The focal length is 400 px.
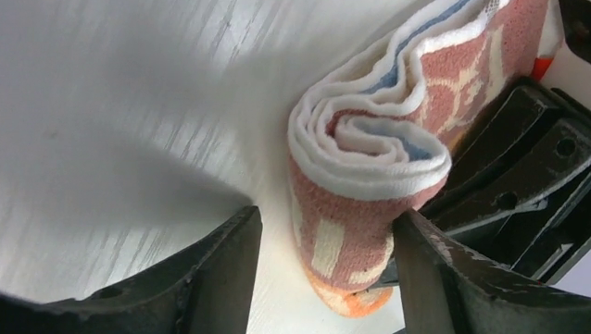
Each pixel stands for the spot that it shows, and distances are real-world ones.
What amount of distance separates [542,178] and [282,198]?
11.3cm

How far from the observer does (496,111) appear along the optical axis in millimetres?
193

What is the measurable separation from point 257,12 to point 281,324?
0.584 feet

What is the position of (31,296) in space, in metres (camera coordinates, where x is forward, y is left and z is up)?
(0.114, 0.070, -0.035)

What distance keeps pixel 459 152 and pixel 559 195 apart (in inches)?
1.91

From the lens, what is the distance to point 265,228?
16.3 centimetres

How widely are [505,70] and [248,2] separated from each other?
13.0cm

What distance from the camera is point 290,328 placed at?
23.9cm

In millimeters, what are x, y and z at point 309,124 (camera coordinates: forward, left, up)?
(124, -5, 13)

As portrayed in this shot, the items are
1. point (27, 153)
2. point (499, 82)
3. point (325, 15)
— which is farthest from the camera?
point (499, 82)

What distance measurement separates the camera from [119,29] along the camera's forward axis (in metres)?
0.088

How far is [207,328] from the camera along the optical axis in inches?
3.16

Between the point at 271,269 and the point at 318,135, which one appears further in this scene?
the point at 271,269

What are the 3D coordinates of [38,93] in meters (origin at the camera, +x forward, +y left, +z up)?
(0.086, 0.052, 0.015)

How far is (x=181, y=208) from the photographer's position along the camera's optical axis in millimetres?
129

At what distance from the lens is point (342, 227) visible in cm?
13.0

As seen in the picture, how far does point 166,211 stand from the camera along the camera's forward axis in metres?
0.126

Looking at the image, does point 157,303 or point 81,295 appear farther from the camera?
point 81,295

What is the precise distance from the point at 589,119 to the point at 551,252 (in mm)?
64

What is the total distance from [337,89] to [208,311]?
0.079 metres

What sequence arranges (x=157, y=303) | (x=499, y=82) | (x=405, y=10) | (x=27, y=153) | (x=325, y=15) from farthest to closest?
(x=499, y=82) > (x=405, y=10) > (x=325, y=15) > (x=27, y=153) > (x=157, y=303)

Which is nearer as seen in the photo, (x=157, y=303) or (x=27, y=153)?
(x=157, y=303)

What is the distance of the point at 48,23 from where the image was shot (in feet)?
0.262
